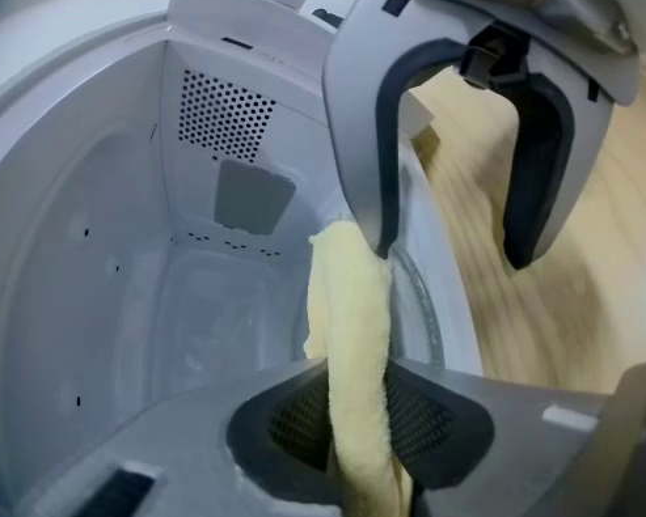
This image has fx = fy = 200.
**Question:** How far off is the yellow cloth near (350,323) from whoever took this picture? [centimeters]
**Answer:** I'd say 9.3 centimeters.

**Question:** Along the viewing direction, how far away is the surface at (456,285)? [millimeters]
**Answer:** Close to 95 millimeters.

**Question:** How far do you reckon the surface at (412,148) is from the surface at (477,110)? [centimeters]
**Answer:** 7.6 centimeters or so.

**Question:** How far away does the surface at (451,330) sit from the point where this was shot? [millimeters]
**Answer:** Its depth is about 80 millimeters.

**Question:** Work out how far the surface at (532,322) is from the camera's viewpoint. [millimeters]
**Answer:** Depth: 70 millimeters.

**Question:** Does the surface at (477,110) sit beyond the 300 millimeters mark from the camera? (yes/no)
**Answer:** No

